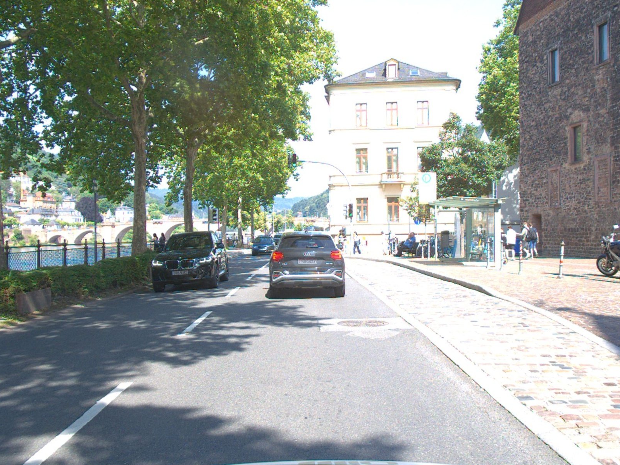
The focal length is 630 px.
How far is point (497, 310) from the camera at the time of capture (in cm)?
1122

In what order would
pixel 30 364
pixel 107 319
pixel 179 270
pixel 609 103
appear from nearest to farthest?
pixel 30 364, pixel 107 319, pixel 179 270, pixel 609 103

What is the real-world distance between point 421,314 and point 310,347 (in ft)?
10.9

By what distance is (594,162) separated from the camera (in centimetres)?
3282

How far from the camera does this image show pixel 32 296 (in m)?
13.1

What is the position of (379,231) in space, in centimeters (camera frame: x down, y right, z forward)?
(-10, 611, 5476)

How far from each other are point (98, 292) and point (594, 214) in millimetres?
26226

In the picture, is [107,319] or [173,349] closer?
[173,349]

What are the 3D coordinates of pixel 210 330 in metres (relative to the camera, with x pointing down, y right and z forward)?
(1.48, -1.58, 9.96)

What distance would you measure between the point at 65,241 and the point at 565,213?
87.9 feet

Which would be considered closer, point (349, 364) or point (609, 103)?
point (349, 364)

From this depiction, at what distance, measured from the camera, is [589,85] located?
109 ft

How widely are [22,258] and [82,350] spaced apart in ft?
48.0

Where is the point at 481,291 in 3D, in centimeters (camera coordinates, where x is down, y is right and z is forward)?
(131, 396, 1448)

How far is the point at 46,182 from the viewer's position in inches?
1048

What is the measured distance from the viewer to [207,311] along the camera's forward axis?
494 inches

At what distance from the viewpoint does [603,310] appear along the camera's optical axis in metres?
10.3

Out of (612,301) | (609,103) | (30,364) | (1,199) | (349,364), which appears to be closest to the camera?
(349,364)

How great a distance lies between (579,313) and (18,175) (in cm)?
2292

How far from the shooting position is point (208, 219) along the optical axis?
135 feet

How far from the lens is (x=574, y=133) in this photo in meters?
35.1

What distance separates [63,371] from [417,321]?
539 centimetres

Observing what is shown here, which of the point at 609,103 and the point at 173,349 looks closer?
the point at 173,349
